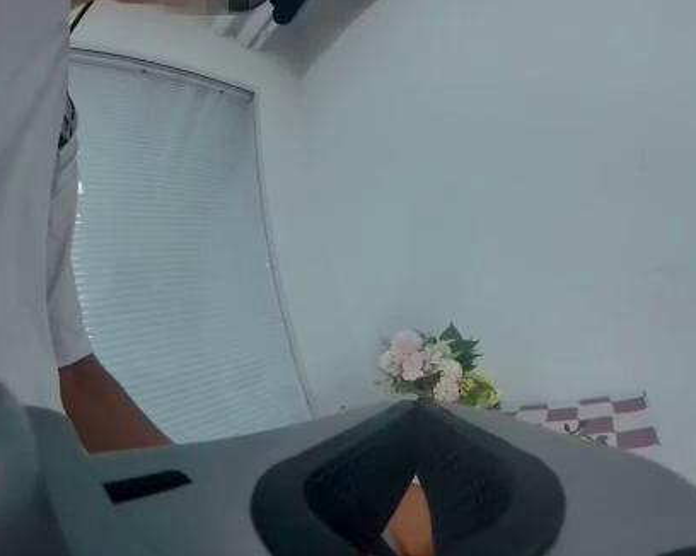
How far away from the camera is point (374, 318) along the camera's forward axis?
96.7 cm

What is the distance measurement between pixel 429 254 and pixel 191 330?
2.631ft

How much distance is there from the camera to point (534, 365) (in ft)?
1.875

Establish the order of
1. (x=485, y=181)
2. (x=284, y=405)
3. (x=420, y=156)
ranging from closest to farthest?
(x=485, y=181)
(x=420, y=156)
(x=284, y=405)

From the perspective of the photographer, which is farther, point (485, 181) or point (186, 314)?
point (186, 314)

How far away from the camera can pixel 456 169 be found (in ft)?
2.265

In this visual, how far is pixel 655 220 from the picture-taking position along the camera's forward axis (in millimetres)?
314

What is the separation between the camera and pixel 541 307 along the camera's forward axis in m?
0.552

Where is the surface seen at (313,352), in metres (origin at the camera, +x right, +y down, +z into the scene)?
(-0.142, 0.288, 1.015)

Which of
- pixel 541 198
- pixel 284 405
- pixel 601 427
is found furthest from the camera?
pixel 284 405

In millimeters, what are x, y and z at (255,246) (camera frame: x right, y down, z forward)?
(-359, -118, 1005)

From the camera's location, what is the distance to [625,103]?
314mm

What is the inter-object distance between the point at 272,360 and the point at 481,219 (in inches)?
33.87

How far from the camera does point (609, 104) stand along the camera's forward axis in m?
0.346

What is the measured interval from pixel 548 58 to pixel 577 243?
0.538m

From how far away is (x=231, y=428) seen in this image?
0.800 m

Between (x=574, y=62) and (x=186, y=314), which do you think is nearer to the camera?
(x=574, y=62)

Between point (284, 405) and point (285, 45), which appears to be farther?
point (285, 45)

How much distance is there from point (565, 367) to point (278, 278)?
1.000m

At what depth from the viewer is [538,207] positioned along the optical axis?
53.2 centimetres

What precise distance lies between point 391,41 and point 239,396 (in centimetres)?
143.1

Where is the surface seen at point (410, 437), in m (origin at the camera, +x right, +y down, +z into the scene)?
(0.023, 0.066, 0.094)

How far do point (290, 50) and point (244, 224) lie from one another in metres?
1.098
